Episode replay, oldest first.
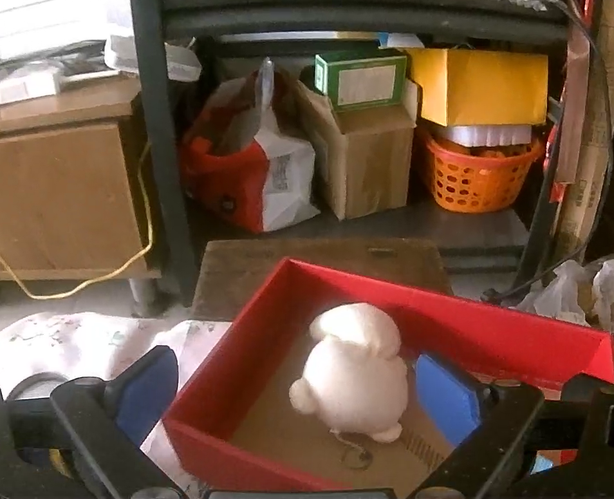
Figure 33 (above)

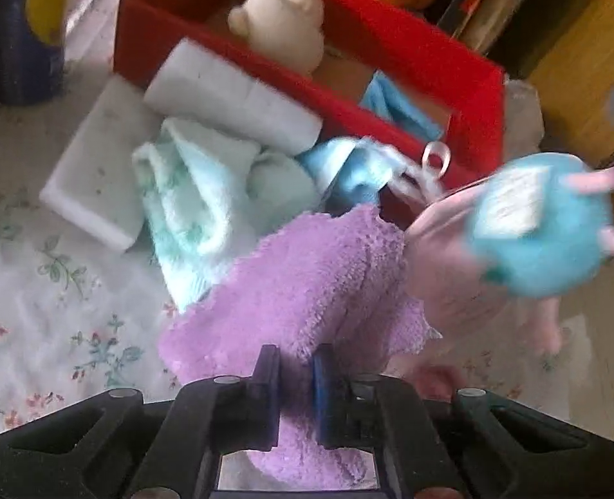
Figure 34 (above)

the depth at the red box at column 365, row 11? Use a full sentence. From the lens, the red box at column 365, row 11 is about 392mm away.
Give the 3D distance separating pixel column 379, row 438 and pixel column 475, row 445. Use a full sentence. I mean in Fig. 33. In the real scene, pixel column 379, row 438 and pixel column 475, row 445 are separated by 267mm, point to point.
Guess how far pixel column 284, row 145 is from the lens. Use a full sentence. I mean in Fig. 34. The camera is separated from pixel column 284, row 145 by 282mm.
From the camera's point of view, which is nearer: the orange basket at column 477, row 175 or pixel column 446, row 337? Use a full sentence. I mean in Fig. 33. Of the orange basket at column 477, row 175 and pixel column 446, row 337, the shallower in depth is pixel column 446, row 337.
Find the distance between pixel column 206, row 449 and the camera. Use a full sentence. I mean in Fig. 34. Relative to the camera, pixel column 206, row 449 sits at a depth of 71mm.
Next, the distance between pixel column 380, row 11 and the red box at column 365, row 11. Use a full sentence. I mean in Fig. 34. A straight line from pixel column 380, row 11 to the red box at column 365, row 11 would be 13mm long.
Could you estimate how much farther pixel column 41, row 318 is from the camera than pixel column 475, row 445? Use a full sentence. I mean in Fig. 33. The additional distance from the camera to pixel column 41, row 318, beyond pixel column 475, row 445, is 345mm.
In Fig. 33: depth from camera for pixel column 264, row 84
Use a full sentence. Looking through the camera, pixel column 264, row 84 is about 691mm away.
